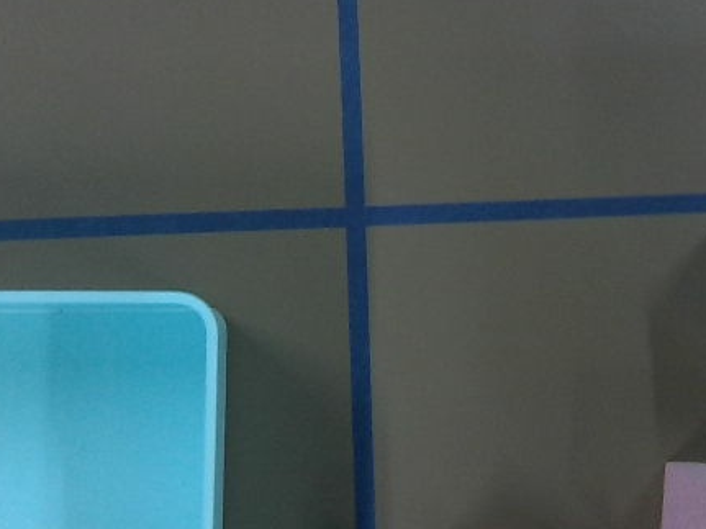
Checking: how far is the spot at (71, 361) from my camera right now? A rough figure will do.
=> 15 in
Please report the distance between the lens and the spot at (48, 66). A rough figure will do.
=> 15 in
Tell me how far into the scene the spot at (544, 0) sits, measured from the camera. A rough figure will do.
=> 15 in
Report the depth value at the spot at (56, 40). A rough figure will do.
=> 15 in
What's the depth to the spot at (642, 200)? A rough figure will do.
=> 15 in
What distance separates the spot at (439, 38) from the camera? A rough figure will do.
=> 15 in
Is the spot at (172, 485) out past 6 in from the camera? Yes or no?
=> yes
